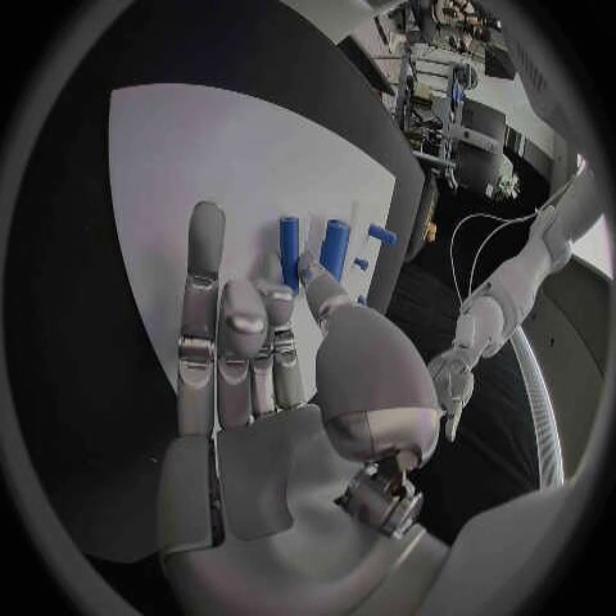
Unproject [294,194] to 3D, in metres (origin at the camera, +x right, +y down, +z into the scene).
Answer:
(-0.007, -0.075, 0.131)

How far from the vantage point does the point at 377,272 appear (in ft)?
1.328

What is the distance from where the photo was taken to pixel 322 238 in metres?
0.179

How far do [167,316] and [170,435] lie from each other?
0.112m

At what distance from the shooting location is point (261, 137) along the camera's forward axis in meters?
0.090

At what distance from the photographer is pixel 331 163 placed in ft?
0.476

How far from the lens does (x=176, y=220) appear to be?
0.251 feet

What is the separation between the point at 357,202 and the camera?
0.203 metres

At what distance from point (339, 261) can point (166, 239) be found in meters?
0.143

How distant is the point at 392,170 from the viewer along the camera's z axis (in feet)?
0.846

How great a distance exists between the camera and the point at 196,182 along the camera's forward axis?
7.6cm

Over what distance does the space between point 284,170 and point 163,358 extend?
5.65 inches

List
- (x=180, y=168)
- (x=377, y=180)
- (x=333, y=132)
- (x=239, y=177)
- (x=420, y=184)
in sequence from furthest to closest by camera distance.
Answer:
1. (x=420, y=184)
2. (x=377, y=180)
3. (x=333, y=132)
4. (x=239, y=177)
5. (x=180, y=168)

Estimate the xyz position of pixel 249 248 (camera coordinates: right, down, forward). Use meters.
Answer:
(-0.040, -0.035, 0.122)

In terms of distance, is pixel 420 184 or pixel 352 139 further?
pixel 420 184

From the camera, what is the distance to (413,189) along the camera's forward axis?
16.68 inches

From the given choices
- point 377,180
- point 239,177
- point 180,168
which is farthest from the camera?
point 377,180

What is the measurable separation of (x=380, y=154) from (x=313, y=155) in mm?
161

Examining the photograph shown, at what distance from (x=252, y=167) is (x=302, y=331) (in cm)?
16.3

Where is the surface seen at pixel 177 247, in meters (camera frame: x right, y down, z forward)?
(-0.074, -0.028, 0.083)

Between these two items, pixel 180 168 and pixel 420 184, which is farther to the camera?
pixel 420 184

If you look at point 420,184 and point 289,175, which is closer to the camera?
point 289,175

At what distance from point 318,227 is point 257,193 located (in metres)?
0.078
